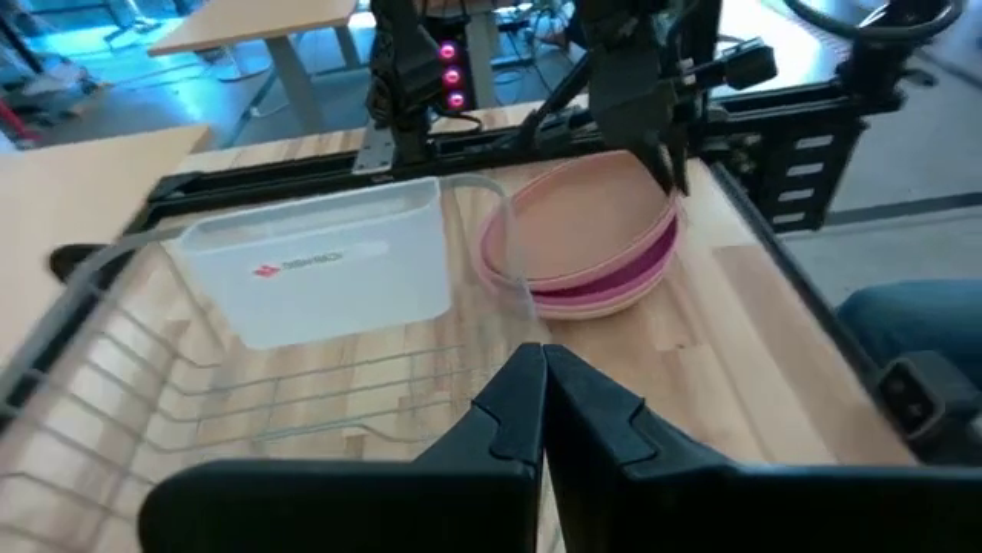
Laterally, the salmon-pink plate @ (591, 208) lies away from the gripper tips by 8 cm right.
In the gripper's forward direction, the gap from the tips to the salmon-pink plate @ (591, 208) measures 39 cm.
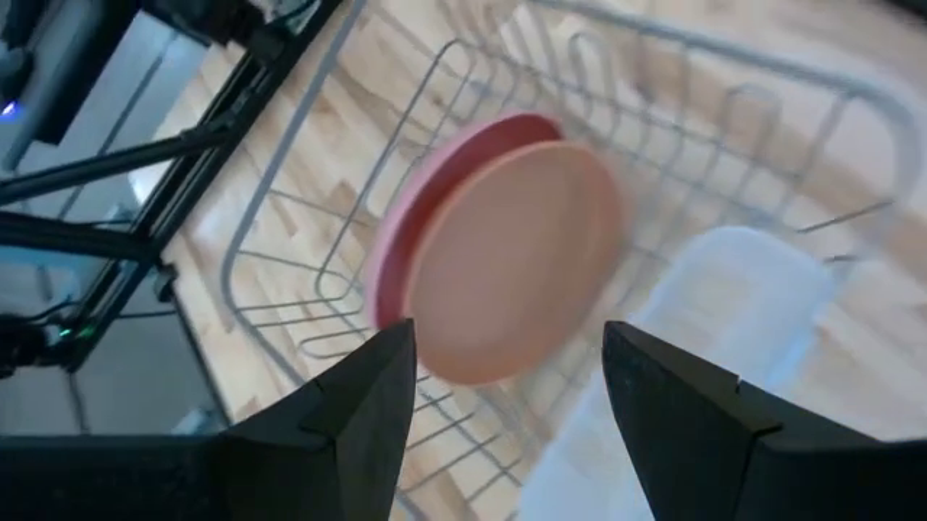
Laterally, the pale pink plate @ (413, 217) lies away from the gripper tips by 4 cm left.
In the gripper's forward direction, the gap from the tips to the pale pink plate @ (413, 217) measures 15 cm.
